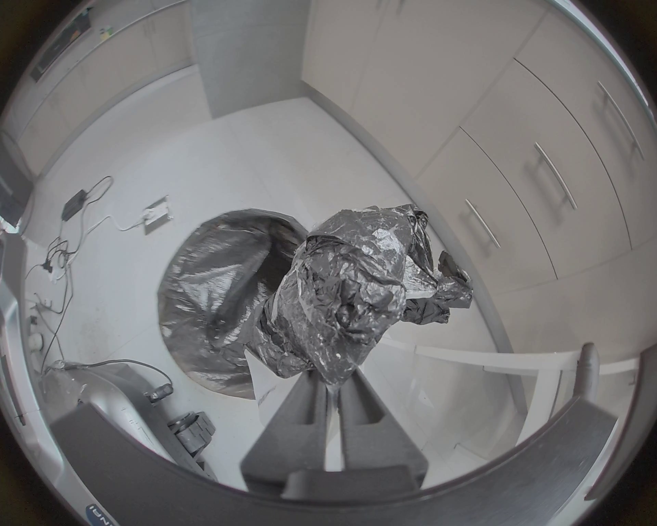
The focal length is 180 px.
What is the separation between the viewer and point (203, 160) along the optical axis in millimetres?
525

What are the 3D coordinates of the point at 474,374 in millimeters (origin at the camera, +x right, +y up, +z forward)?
(534, -410, 468)

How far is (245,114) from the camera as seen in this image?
634mm

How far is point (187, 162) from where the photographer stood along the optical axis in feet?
1.678

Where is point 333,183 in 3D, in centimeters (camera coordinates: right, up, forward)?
(1.6, 27.3, 58.1)

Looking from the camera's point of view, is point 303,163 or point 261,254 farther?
point 303,163

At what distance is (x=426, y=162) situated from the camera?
43.9 centimetres

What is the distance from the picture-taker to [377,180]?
622 mm

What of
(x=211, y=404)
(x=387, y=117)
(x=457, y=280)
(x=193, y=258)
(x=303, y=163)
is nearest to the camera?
(x=457, y=280)

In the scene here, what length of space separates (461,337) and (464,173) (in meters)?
0.523

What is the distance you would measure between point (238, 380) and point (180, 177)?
2.324ft

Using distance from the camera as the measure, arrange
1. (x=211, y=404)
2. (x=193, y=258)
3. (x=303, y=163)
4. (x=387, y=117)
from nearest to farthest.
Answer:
(x=193, y=258) < (x=211, y=404) < (x=387, y=117) < (x=303, y=163)

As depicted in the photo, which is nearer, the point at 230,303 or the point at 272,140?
the point at 230,303

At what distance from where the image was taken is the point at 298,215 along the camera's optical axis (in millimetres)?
522

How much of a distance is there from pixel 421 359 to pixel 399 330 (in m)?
0.123

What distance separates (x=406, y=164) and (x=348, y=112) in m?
0.327

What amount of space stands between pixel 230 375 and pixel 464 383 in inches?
28.49

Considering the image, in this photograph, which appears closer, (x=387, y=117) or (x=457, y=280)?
(x=457, y=280)

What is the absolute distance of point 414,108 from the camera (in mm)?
363

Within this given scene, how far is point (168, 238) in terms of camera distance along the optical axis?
0.426 metres

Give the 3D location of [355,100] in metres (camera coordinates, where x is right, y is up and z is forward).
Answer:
(0.096, 0.588, 0.499)

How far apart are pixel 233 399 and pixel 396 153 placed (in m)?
0.866

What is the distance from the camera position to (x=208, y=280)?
7.17 inches
